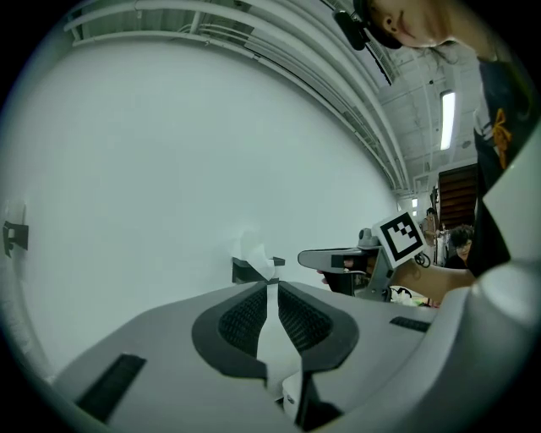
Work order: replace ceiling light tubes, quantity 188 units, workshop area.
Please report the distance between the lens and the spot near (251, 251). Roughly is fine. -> 40 centimetres
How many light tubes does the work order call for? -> 188 units
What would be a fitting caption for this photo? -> Fisheye view from a gripper facing a white wall
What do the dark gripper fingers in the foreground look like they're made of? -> They look like they're made of black plastic or rubber.
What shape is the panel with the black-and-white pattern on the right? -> Square
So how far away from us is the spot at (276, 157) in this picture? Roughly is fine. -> 62 centimetres
